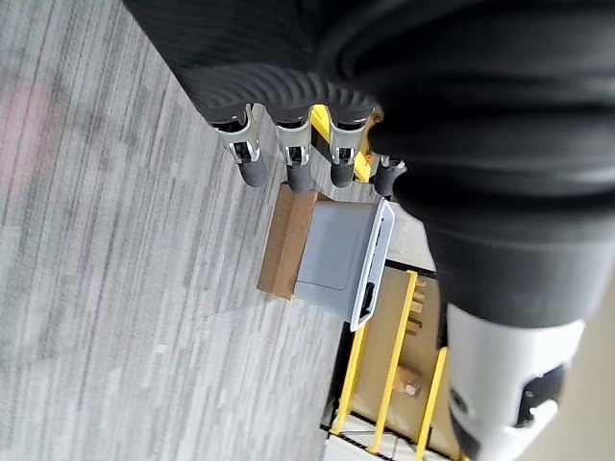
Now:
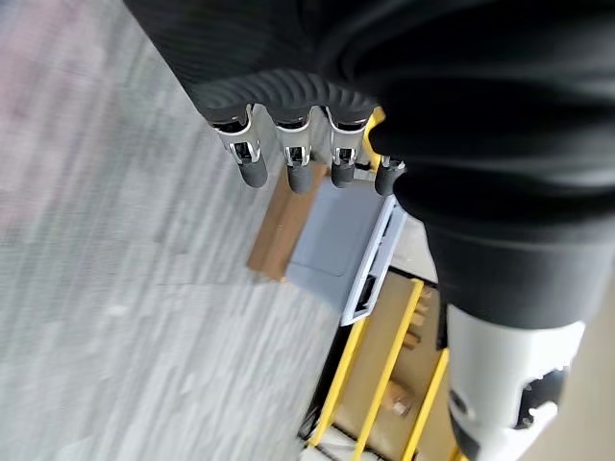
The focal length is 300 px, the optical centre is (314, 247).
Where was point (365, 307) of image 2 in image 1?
[368, 311]
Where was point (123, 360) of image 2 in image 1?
[169, 389]
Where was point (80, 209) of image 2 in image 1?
[124, 275]
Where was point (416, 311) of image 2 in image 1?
[414, 300]
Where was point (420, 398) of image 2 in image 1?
[428, 377]
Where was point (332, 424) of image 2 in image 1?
[351, 412]
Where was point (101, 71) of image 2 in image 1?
[128, 164]
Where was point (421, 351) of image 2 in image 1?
[423, 336]
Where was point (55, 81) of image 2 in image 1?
[95, 181]
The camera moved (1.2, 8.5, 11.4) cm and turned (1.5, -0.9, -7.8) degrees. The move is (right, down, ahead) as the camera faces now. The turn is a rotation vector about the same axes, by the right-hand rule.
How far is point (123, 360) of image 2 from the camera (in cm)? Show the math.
Match in image 1: (169, 389)
Lens distortion: small
Corrected for the turn = (169, 389) rotated by (-1.5, 0.9, 7.8) degrees = (155, 377)
Parallax in x = 155 - 123 = 32 px
Pixels from centre = 155 - 314 = -159 px
Depth = (focal length * move right - pixels from centre * move ahead) / parallax = (300 * 1.2 - (-159) * 11.4) / 32 = (360 - (-1812.6)) / 32 = 2172.6 / 32 = 67.9 cm
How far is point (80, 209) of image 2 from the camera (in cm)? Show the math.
Match in image 1: (124, 275)
Lens distortion: small
Corrected for the turn = (124, 275) rotated by (-1.5, 0.9, 7.8) degrees = (128, 257)
Parallax in x = 128 - 80 = 48 px
Pixels from centre = 128 - 314 = -186 px
Depth = (focal length * move right - pixels from centre * move ahead) / parallax = (300 * 1.2 - (-186) * 11.4) / 48 = (360 - (-2120.4)) / 48 = 2480.4 / 48 = 51.7 cm
